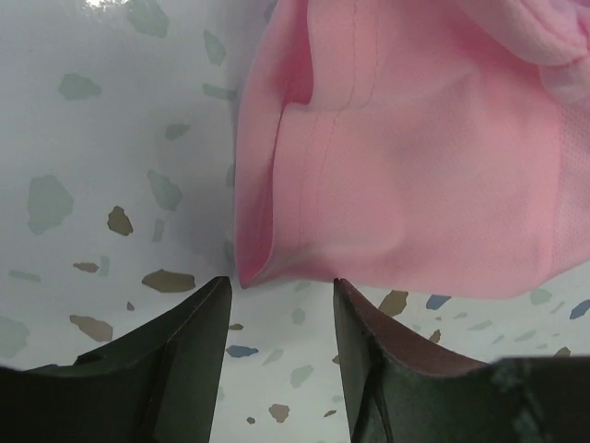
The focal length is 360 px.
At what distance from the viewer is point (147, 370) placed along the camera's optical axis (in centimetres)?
6.5

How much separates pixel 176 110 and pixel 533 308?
0.698 feet

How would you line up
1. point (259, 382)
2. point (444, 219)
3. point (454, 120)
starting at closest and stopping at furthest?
point (454, 120), point (444, 219), point (259, 382)

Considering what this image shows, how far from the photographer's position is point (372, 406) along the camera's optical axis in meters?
0.074

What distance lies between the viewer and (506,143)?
0.412ft

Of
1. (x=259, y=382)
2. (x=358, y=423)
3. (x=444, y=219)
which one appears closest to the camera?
(x=358, y=423)

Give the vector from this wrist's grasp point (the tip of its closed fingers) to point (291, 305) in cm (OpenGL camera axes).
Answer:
(0.4, -1.4, -2.2)

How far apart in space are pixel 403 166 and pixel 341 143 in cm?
2.6

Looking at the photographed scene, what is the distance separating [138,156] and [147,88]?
0.023 meters

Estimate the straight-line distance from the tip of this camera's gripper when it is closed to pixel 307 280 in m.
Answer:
0.018

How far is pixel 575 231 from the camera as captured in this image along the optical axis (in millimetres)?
139

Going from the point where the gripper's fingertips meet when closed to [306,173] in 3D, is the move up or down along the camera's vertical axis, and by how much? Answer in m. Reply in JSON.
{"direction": "up", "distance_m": 0.043}

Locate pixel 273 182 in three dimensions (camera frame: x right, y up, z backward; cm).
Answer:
(-1.0, 1.5, -12.9)

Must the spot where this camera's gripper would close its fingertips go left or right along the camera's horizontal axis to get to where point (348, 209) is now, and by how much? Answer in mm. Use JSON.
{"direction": "right", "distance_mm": 26}

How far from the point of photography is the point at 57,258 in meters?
0.136

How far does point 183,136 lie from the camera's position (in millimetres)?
120

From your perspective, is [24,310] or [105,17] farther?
[24,310]

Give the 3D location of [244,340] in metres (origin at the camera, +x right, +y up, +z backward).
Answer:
(-0.028, -0.057, -0.178)

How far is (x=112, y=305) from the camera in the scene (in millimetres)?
152

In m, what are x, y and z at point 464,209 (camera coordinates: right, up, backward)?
(0.064, 0.006, -0.140)

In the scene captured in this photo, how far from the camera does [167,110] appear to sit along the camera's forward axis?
0.377 ft

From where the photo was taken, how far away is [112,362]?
6.7cm

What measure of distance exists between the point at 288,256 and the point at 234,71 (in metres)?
0.070

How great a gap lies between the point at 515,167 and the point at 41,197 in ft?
0.554

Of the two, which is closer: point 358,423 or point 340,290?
point 358,423

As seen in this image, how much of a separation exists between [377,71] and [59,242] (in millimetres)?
127

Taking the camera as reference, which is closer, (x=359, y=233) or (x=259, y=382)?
(x=359, y=233)
